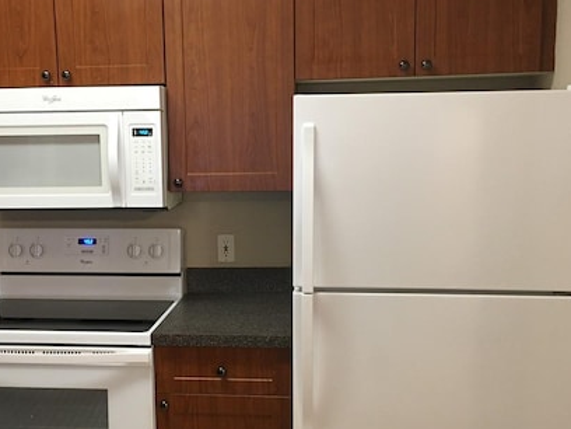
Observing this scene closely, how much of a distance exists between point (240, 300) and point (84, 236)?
0.66m

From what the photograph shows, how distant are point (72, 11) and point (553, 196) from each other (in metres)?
1.62

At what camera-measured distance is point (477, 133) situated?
1.74m

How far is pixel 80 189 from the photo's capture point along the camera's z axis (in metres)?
2.19

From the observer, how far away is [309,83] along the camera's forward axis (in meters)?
2.41

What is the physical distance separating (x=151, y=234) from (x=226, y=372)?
71 cm

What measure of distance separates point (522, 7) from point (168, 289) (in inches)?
61.4

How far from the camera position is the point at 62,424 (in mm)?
2020

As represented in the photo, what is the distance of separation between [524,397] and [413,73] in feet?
3.54

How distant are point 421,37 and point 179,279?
3.99 feet

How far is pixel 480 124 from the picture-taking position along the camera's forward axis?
1735 mm

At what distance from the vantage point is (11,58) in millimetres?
2211

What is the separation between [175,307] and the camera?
2.32 m

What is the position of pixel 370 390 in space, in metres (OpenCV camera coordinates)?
(0.23, 0.49, 1.81)

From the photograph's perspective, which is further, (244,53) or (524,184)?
(244,53)

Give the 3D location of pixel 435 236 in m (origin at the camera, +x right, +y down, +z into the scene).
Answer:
(0.40, 0.06, 1.76)

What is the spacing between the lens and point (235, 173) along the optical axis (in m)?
2.26

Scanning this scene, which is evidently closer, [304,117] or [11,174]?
[304,117]

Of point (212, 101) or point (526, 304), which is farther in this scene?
point (212, 101)

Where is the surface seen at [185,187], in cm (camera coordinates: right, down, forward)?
(-35, -10, 226)

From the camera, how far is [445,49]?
222cm
